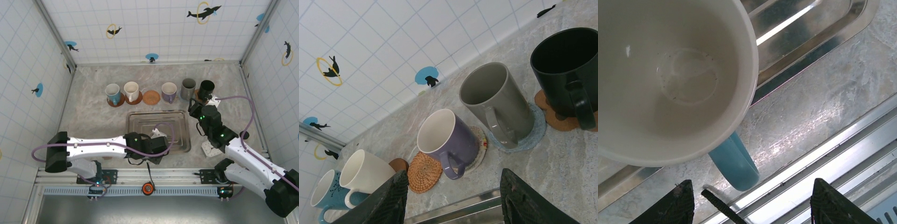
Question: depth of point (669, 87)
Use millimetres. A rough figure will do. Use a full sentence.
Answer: Seen from the camera, point (669, 87) lies at a depth of 162 mm.

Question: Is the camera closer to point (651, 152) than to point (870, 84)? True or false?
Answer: true

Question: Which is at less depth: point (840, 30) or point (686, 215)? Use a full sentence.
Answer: Out of point (840, 30) and point (686, 215), closest to the camera is point (686, 215).

